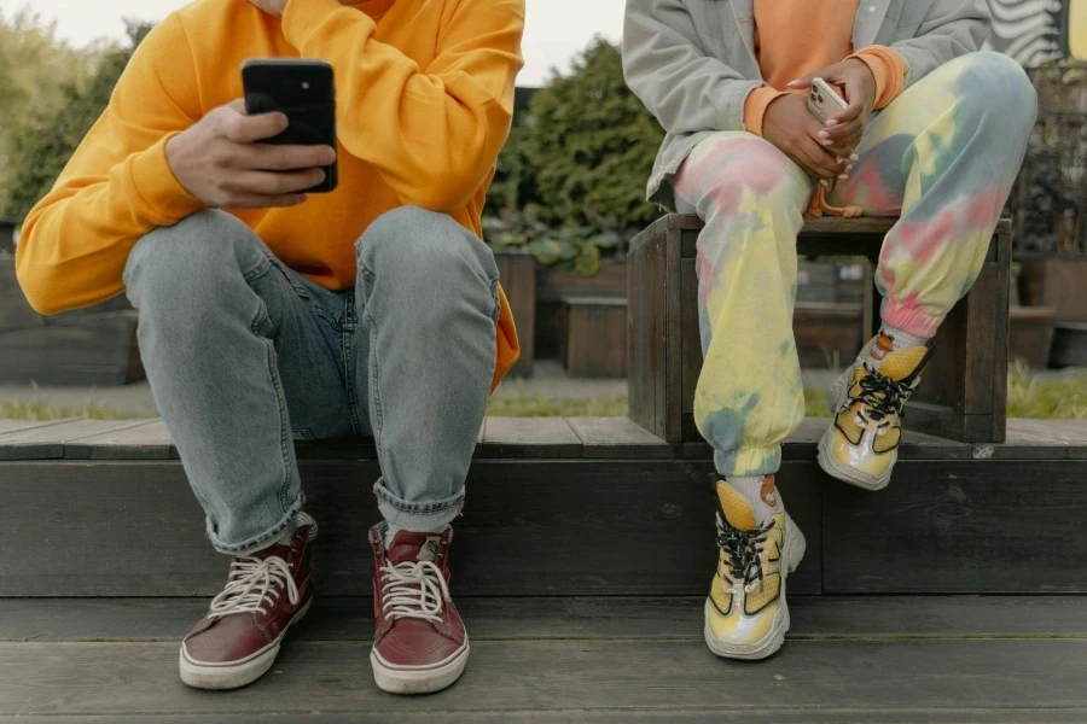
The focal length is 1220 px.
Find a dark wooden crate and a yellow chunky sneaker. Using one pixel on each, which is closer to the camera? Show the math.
Dark wooden crate: pixel (678, 342), depth ≈ 180.3 cm
Yellow chunky sneaker: pixel (751, 577), depth ≈ 158.5 cm
Comparison: 158.5 < 180.3
Answer: yellow chunky sneaker
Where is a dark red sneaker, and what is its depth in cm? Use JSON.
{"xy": [251, 614], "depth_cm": 152.2}
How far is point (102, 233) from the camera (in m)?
1.48
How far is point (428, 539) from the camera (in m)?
1.57
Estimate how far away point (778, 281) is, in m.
1.59
